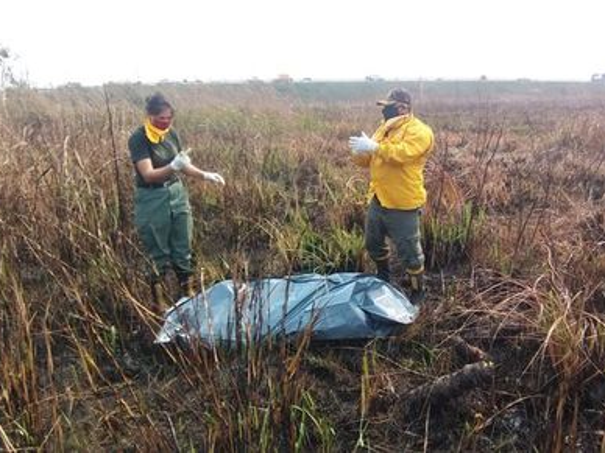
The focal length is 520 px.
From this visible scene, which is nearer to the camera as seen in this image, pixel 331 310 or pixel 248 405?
pixel 248 405

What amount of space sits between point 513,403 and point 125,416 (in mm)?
1684

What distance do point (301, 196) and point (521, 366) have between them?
3.59 metres

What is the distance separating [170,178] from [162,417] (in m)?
1.76

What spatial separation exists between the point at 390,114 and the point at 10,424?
2.84 metres

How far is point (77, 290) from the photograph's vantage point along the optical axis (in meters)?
2.72

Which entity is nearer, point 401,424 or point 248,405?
point 248,405

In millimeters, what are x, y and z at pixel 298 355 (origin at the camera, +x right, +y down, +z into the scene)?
(-12, 504, 2027)

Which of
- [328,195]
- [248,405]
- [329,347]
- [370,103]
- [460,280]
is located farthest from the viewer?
[370,103]

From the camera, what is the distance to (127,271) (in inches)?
124

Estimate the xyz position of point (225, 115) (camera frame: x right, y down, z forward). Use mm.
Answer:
(-1475, -2143, 10187)

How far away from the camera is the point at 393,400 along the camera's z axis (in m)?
2.50

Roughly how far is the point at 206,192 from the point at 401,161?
2581 millimetres

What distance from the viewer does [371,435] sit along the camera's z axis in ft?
7.76

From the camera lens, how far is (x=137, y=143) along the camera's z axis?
140 inches

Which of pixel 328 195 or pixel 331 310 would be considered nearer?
pixel 331 310

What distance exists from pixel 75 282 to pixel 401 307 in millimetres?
1891

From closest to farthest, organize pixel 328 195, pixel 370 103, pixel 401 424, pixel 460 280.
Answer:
1. pixel 401 424
2. pixel 460 280
3. pixel 328 195
4. pixel 370 103

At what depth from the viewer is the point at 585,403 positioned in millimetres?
2424

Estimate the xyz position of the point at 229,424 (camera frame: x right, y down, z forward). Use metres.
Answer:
(-0.26, 0.73, 1.94)

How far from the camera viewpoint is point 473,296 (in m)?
3.23

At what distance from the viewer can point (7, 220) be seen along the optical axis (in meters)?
3.23

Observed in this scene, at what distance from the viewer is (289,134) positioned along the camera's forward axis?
922cm
